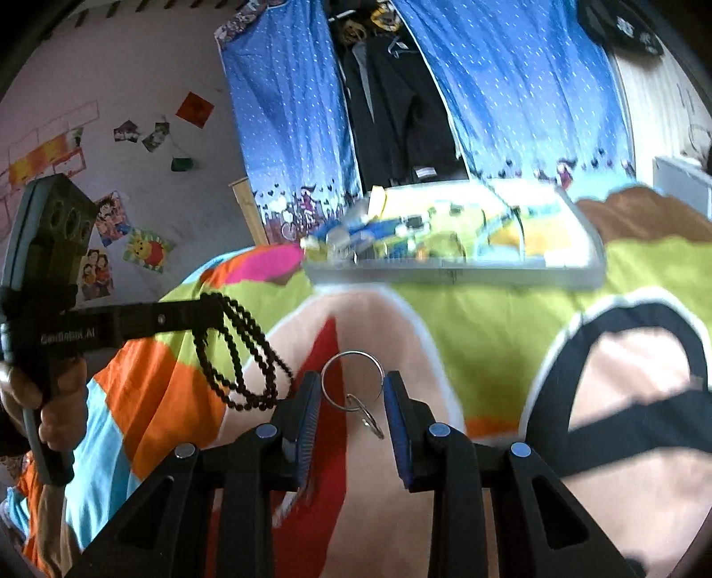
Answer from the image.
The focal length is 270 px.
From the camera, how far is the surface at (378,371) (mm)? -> About 260 millimetres.
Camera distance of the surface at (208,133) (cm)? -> About 187.0 centimetres.
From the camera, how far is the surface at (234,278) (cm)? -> About 57.2 centimetres.
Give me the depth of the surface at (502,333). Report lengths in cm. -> About 21.7 centimetres.
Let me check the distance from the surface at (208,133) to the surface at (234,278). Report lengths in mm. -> About 2273 millimetres.
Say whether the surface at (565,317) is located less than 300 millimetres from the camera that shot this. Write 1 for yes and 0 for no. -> 1
